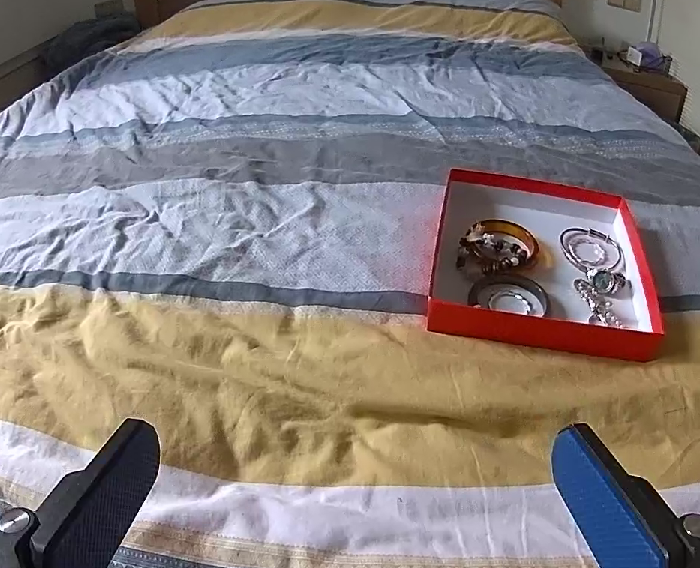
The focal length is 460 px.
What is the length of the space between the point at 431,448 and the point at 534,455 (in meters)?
0.074

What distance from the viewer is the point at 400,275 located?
425mm

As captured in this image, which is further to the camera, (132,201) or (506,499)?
(132,201)

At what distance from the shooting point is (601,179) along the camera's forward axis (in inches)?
21.26

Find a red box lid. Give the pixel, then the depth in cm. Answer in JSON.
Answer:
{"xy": [536, 333], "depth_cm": 34.5}

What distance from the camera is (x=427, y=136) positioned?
658 millimetres

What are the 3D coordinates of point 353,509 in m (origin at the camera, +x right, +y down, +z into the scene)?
(0.002, 0.139, 0.261)

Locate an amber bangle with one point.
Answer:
(522, 234)

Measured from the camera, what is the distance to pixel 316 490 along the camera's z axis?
277 mm

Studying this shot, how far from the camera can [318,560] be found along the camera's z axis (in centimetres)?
23.1

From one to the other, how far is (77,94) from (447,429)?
1.276m

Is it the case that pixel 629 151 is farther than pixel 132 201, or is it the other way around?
pixel 629 151

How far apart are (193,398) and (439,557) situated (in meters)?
0.208

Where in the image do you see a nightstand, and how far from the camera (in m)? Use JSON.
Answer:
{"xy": [646, 79], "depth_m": 1.404}

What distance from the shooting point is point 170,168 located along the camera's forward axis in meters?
0.609

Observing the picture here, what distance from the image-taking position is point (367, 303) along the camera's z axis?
404mm

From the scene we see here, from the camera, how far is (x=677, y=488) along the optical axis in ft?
0.790

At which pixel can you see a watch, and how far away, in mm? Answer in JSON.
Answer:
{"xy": [608, 280], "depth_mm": 395}

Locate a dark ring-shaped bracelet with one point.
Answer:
[508, 297]

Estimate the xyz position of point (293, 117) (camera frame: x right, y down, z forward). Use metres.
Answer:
(-0.096, -0.284, 0.748)

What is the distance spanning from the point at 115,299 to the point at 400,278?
0.278 m

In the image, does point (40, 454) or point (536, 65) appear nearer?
point (40, 454)
